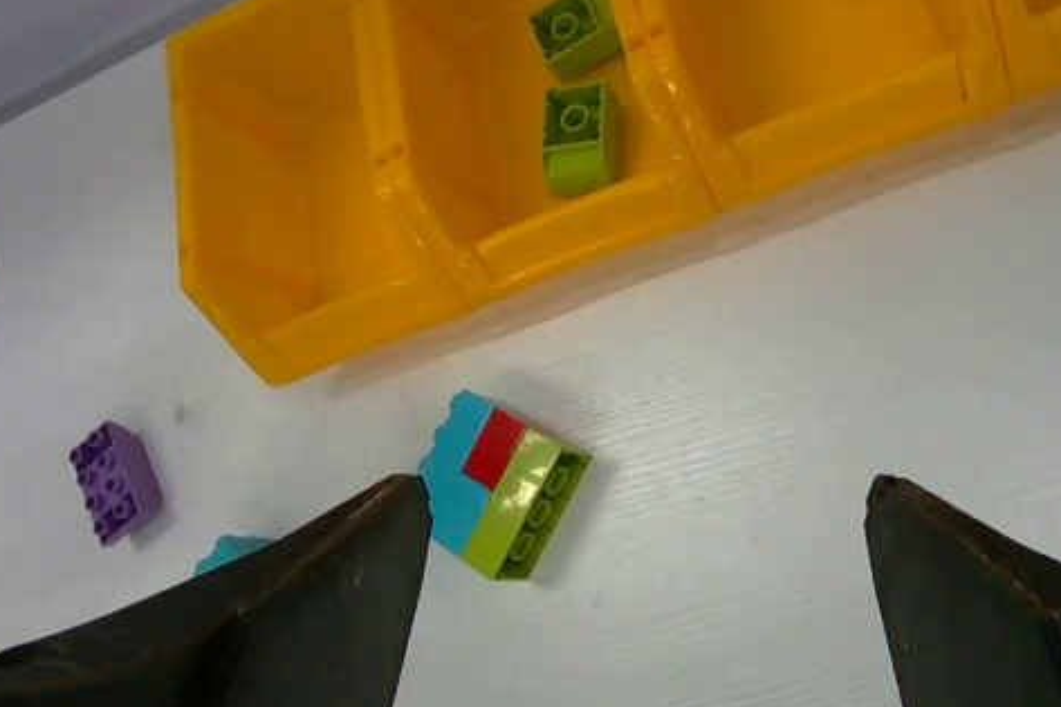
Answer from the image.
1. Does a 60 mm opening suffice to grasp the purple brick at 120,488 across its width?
Yep
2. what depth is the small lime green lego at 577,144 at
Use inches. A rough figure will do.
Around 16 in
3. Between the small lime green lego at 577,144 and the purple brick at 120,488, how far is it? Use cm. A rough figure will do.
Around 31 cm
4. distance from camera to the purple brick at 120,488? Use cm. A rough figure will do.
Around 47 cm
